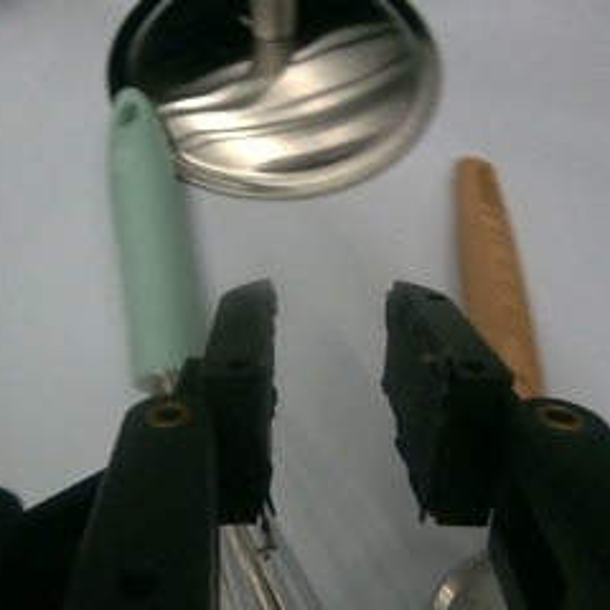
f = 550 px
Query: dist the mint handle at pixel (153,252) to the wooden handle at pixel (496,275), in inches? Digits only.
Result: 4.5
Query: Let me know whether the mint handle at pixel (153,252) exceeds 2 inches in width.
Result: Nope.
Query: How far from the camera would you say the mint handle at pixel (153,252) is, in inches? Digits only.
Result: 7.5
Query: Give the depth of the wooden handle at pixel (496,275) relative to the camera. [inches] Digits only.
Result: 7.1
